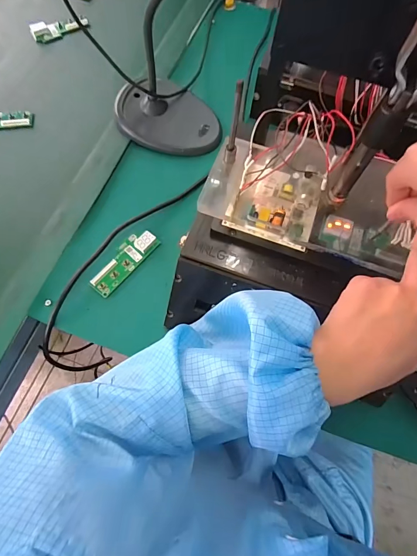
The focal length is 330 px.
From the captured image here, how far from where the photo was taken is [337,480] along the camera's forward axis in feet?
1.66

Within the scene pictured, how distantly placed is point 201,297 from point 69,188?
0.788 ft

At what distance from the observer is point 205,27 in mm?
599

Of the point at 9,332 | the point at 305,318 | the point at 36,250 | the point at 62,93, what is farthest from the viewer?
the point at 62,93

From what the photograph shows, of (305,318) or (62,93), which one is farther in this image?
(62,93)

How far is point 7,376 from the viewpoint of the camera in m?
0.39

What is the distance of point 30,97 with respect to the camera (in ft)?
1.71

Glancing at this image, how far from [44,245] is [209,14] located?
525mm

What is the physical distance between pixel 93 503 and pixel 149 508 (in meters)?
0.04

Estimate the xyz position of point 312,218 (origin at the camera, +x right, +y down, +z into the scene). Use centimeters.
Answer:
(10.8, -6.2, 34.3)

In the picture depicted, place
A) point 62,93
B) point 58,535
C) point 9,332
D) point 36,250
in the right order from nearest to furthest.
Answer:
point 58,535
point 9,332
point 36,250
point 62,93

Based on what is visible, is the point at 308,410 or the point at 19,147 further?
the point at 19,147

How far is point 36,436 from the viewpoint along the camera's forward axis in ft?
0.78

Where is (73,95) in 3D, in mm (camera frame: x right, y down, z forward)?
(-219, -297, 533)

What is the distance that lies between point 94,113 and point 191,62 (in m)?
0.19

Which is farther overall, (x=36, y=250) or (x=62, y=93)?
(x=62, y=93)

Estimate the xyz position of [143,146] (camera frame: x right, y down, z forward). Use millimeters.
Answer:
(-98, -198, 496)

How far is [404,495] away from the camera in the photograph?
104.5 centimetres

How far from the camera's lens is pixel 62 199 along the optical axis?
449mm

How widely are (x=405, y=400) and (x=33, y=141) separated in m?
0.60

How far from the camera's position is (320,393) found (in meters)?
0.22

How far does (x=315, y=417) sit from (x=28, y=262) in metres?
0.38

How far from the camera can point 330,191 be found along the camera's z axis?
1.066ft
